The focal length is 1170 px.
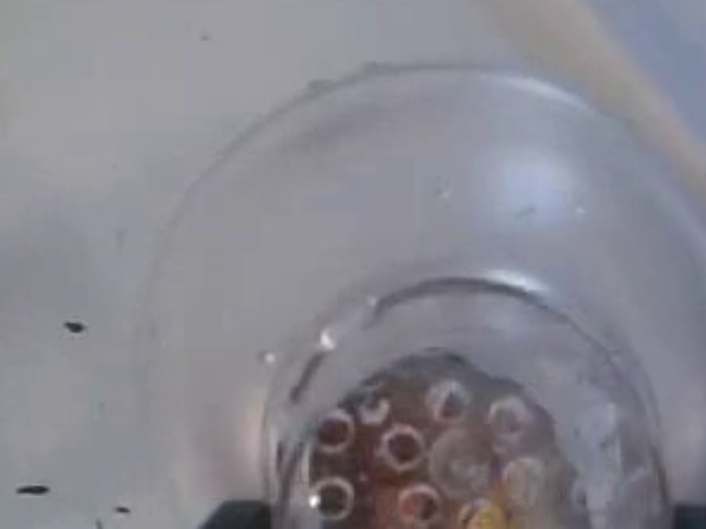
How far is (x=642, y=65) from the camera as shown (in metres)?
0.42

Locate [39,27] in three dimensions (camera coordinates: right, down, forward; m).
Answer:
(-0.107, -0.081, 0.415)

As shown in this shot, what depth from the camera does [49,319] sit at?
15.79 inches

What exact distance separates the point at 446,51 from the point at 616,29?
0.06 meters

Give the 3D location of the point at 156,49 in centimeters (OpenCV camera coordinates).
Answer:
(-6.8, -7.5, 41.7)

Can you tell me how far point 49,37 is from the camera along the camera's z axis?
16.32 inches

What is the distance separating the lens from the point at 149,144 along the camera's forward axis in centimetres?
41.4

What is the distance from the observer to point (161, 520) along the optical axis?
39.1cm

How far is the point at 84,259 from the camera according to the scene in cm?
40.6

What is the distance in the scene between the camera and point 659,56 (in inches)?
16.72

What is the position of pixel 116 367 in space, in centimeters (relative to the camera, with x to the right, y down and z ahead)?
(-7.8, 3.4, 39.9)

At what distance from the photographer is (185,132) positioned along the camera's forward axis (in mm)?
415

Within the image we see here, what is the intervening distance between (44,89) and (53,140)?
1.8cm

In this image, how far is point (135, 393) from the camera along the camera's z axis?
398 millimetres

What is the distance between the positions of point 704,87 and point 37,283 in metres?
0.24
